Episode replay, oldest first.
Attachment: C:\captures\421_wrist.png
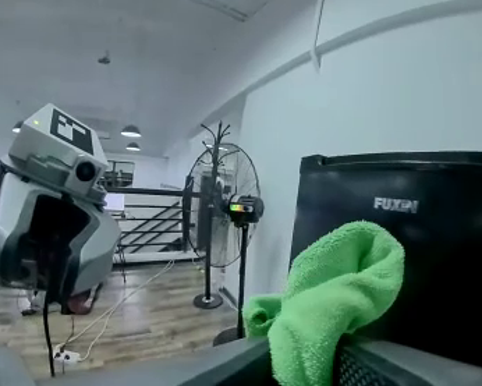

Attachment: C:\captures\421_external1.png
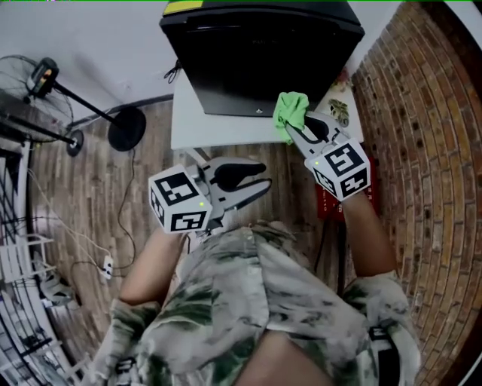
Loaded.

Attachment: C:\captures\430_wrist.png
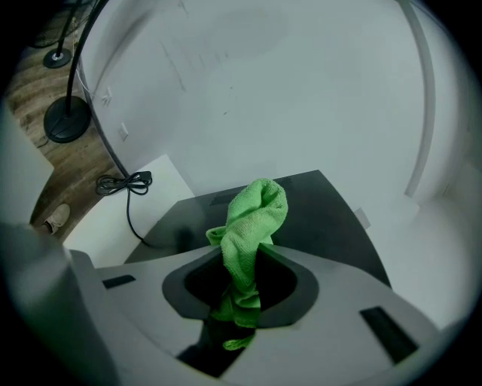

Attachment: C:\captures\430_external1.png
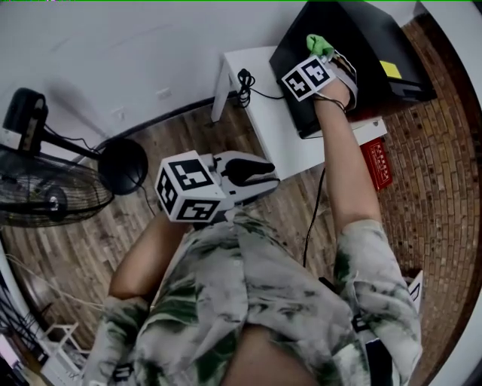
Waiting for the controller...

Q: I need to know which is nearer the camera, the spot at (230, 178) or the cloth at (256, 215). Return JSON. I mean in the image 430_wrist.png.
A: {"value": "cloth at (256, 215)"}
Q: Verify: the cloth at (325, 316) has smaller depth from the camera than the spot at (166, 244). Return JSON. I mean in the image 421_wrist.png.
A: {"value": true}
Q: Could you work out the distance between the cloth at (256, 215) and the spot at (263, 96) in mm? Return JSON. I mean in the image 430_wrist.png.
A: {"value_mm": 424}
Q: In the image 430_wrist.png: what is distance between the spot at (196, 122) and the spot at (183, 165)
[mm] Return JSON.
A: {"value_mm": 232}
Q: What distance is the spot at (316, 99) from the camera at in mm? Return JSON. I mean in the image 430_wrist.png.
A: {"value_mm": 295}
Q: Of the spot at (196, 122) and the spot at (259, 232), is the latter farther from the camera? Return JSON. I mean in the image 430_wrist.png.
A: {"value": false}
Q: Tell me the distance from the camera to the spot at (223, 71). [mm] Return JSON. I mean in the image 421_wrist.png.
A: {"value_mm": 2921}
